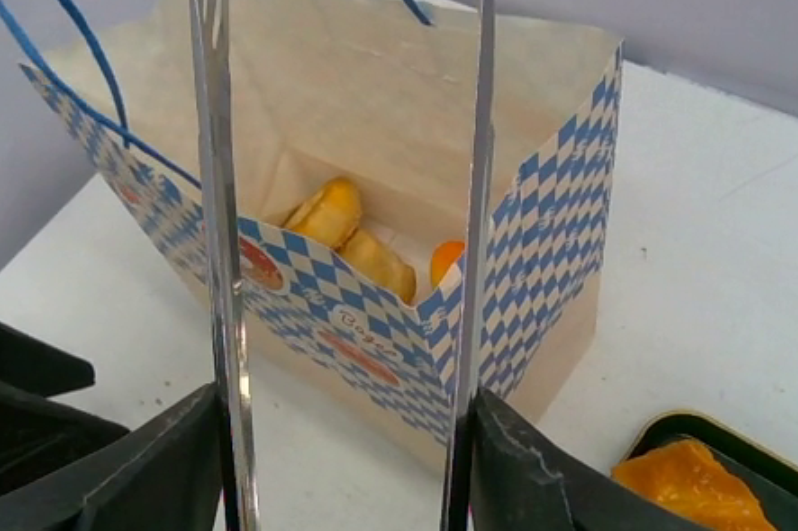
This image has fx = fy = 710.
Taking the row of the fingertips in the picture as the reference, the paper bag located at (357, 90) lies above it.
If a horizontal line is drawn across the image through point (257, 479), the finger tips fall above it.
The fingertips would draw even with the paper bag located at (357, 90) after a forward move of 32.1 centimetres.
